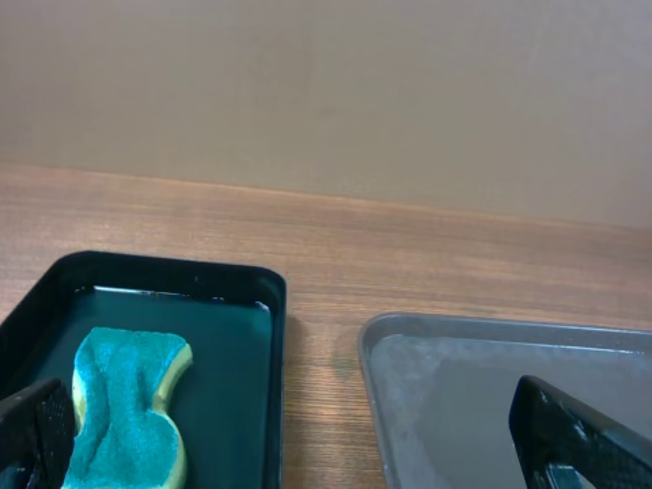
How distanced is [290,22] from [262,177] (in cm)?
19.5

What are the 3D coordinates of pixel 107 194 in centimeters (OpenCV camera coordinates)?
(-27.3, -6.2, 53.3)

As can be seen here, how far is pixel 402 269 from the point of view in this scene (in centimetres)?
48.0

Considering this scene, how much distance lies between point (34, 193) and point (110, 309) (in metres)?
0.27

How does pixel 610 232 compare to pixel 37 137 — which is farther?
pixel 610 232

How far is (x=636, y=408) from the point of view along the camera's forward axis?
349 mm

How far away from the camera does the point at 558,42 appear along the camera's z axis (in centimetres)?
53.0

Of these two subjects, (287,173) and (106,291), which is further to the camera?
(287,173)

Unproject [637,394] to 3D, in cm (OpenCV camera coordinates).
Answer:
(24.5, 11.8, 36.3)

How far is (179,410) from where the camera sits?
27.8 cm

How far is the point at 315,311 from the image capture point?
1.299 feet

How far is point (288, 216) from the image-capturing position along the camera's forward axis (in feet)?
1.80

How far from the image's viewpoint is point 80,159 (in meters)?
0.57

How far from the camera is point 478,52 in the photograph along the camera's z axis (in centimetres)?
53.1

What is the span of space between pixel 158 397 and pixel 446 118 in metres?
0.47

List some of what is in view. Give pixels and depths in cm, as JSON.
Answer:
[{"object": "grey tray", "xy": [511, 326], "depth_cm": 39.8}, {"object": "sponge", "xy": [136, 406], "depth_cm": 24.4}]

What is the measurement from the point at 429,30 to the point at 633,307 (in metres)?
0.38

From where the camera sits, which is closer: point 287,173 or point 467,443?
point 467,443
